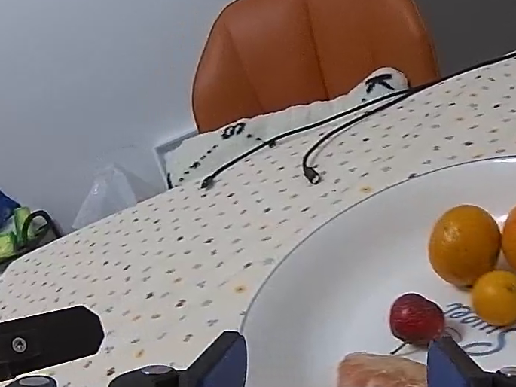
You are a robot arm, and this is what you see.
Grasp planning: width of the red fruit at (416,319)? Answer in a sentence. I'd put it at 2.5 cm.
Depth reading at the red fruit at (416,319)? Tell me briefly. Estimated at 24.5 cm.
